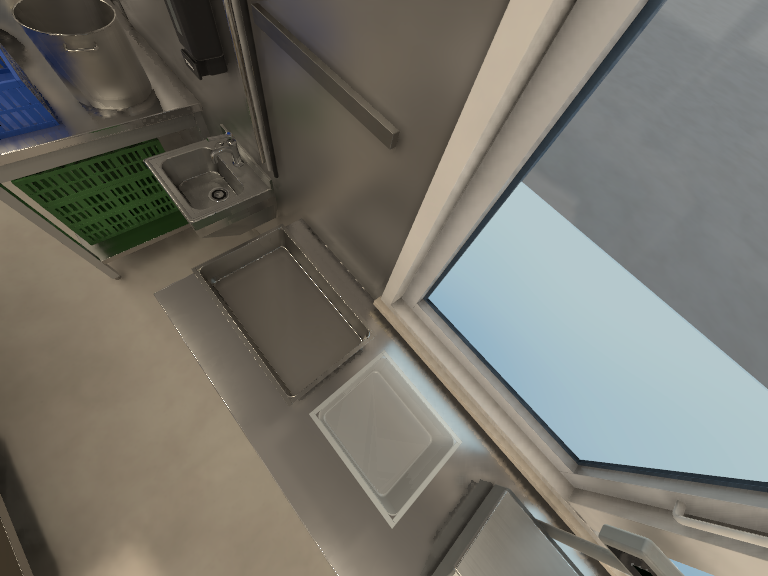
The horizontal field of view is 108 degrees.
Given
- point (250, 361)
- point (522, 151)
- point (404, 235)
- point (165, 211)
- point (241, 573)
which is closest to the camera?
point (522, 151)

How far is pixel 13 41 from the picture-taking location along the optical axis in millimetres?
1304

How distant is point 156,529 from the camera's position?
1337 millimetres

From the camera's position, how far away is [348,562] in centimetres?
73.3

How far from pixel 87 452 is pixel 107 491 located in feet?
0.726

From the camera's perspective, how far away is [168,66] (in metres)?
1.443

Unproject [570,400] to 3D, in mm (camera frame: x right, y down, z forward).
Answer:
(455, 274, 693)

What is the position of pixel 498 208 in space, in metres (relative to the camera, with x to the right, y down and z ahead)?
(0.218, -0.152, 0.542)

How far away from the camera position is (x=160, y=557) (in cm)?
130.0

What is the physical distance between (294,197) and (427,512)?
3.779ft

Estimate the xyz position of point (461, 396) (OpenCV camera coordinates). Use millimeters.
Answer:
(247, 346, 908)

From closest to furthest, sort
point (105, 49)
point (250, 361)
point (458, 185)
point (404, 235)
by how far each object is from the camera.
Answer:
point (458, 185) < point (404, 235) < point (250, 361) < point (105, 49)

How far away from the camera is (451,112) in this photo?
436mm

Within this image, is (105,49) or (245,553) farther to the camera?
(245,553)

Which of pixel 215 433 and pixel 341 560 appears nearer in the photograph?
pixel 341 560

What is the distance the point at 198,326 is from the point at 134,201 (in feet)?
4.165

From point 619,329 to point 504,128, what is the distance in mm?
399

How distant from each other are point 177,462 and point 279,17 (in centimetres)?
189.7

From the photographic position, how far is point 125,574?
1.257 metres

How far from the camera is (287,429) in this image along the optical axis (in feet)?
2.745

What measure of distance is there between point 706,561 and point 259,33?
1472 mm

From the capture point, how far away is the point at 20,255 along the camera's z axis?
1752 millimetres

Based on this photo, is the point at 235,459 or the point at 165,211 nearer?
the point at 235,459
